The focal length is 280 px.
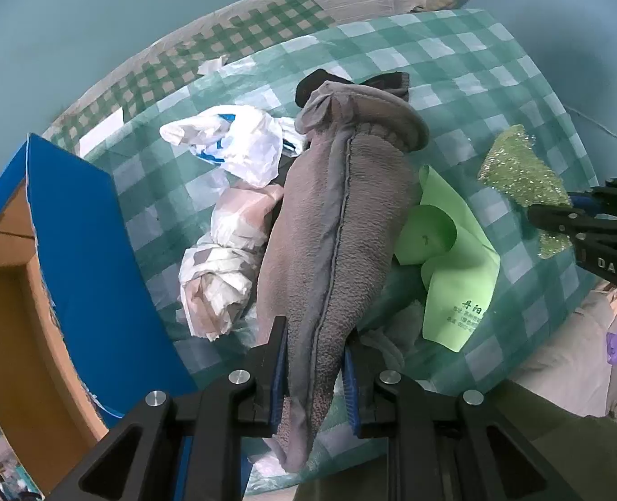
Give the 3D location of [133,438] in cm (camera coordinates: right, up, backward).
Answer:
(-4.6, -4.9, -4.9)

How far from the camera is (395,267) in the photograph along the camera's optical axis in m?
0.188

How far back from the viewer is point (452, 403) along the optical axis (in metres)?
0.065

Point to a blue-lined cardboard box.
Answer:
(70,255)

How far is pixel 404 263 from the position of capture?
0.179 meters

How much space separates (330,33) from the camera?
212 mm

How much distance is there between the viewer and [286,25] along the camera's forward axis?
581 mm

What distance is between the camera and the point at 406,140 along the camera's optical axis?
13.9 centimetres

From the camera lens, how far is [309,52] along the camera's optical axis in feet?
0.687

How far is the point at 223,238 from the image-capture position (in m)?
0.163

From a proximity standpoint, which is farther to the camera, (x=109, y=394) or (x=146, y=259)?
(x=146, y=259)

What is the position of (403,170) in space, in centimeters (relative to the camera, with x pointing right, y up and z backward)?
(5.0, 4.2, -13.4)

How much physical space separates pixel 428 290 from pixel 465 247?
3.9cm

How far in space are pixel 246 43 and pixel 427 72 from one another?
615mm

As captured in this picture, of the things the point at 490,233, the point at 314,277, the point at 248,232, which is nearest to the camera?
the point at 314,277

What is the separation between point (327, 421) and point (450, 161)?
8.82 inches

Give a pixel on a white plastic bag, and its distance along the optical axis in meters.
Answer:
[232,147], 0.169 meters

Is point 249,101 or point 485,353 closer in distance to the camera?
point 485,353

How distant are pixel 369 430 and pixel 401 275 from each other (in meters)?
0.137

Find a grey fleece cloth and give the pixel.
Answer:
(340, 228)
